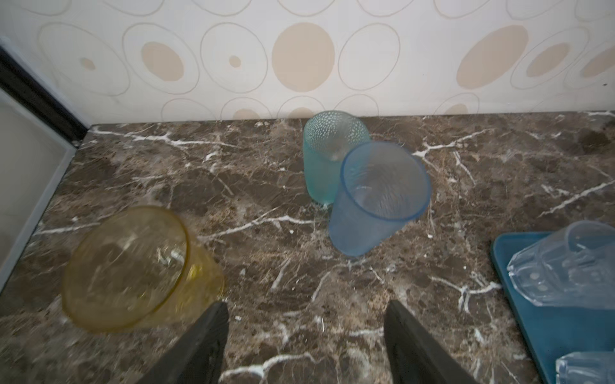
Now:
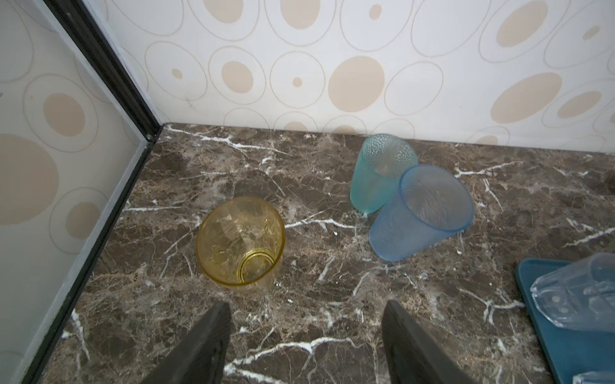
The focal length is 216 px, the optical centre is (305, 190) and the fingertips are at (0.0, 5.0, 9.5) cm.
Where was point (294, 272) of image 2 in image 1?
[243, 283]
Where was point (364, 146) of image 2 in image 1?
[309, 127]
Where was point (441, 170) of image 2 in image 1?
[395, 147]
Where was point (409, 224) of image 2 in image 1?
[354, 215]
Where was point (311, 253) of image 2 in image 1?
[263, 258]
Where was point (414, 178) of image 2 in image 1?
[364, 159]
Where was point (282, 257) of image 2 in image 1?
[227, 268]
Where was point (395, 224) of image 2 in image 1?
[344, 215]
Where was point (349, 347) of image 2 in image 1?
[308, 364]
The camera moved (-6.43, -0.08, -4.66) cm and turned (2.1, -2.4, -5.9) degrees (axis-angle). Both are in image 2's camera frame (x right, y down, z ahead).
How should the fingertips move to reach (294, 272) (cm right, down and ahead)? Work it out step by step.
In image 1: (243, 283)
Lens distortion: small
With the camera's turn undone = (243, 283) rotated by (-2.1, 2.4, 5.9) degrees = (242, 285)
Parallax in x = 242 - 294 = -52 px
Pixels from centre = 242 - 305 = -63 px
Depth = (focal length * move right - pixels from centre * move ahead) / parallax = (216 * (-6.43) - (-63) * (-4.66)) / (-52) = (-1388.88 - 293.58) / (-52) = -1682.46 / (-52) = 32.4 cm
Right of the camera: about -1.6 cm
Down from the camera: about 11.4 cm
From the fingertips = (right, down, depth) - fingertips = (-1.6, 11.4, 32.4) - (0.0, 5.0, 9.5) = (-1.6, 6.4, 22.9) cm
Between the fingers? no
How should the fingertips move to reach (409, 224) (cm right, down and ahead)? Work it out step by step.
In image 1: (354, 215)
Lens distortion: small
With the camera's turn undone = (354, 215) rotated by (-2.1, 2.4, 5.9) degrees = (361, 229)
Parallax in x = 361 - 409 = -48 px
Pixels from centre = 361 - 305 = 56 px
Depth = (focal length * move right - pixels from centre * move ahead) / parallax = (216 * (-6.43) - 56 * (-4.66)) / (-48) = (-1388.88 - (-260.96)) / (-48) = -1127.92 / (-48) = 23.5 cm
Right of the camera: about 11.3 cm
Down from the camera: about 3.4 cm
From the fingertips = (right, down, depth) - fingertips = (11.3, 3.4, 23.5) - (0.0, 5.0, 9.5) = (11.3, -1.6, 14.0) cm
Between the fingers? no
